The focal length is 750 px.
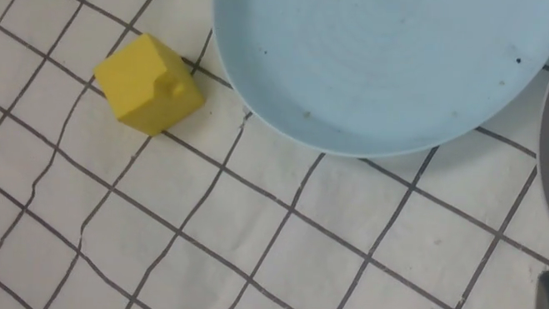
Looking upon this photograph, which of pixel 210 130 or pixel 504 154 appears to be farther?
pixel 210 130

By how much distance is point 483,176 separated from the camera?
0.344 meters

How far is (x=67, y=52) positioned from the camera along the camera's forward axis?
472 millimetres

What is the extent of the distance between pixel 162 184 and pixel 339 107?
107mm

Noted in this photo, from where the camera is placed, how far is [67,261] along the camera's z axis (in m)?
0.430

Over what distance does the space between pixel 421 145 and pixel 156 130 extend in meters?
0.152

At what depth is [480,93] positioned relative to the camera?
35.5 cm

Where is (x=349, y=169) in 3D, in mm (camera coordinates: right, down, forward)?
(37, 7, 373)

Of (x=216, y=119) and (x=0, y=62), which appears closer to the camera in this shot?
(x=216, y=119)

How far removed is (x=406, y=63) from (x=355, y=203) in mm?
75

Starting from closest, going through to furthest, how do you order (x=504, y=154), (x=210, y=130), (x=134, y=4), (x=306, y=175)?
(x=504, y=154) < (x=306, y=175) < (x=210, y=130) < (x=134, y=4)

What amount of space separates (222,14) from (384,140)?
11.6cm

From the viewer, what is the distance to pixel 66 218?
43.8 cm

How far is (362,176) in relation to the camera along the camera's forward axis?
369mm

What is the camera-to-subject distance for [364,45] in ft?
1.271

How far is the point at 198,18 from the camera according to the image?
43.7 cm

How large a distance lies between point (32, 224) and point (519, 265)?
0.892 feet

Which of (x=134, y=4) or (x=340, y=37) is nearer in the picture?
(x=340, y=37)

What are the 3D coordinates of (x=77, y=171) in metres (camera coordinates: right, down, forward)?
(-0.110, 0.009, 0.444)

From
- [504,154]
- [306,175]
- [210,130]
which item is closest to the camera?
[504,154]

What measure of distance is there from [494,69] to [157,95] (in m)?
0.170

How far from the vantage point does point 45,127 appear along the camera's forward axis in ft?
1.517

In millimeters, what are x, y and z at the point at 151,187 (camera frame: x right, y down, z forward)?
(-66, 18, 420)
